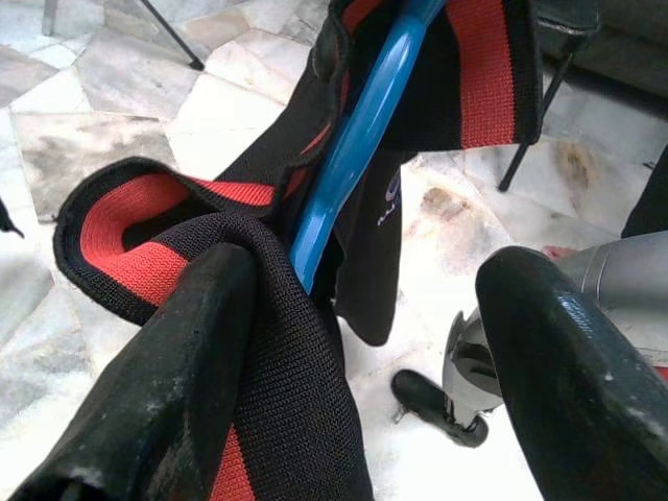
From where the picture was taken, the point at <404, 378> is about 782 mm away.
The vector from the red-and-black knit collar near <135, 224> to the point at <551, 206> has a length of 1113 mm.
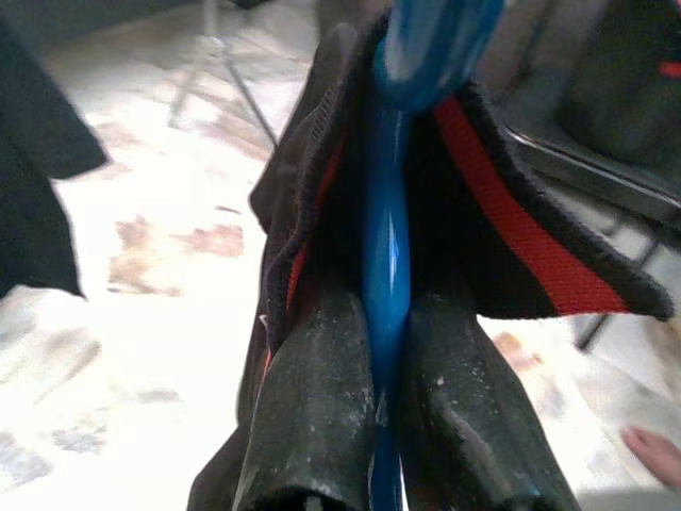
From where the picture was taken, the point at <491, 231> is about 75 mm away.
The vector from the point at <370, 231> to the point at <117, 350> has a length of 917 mm.
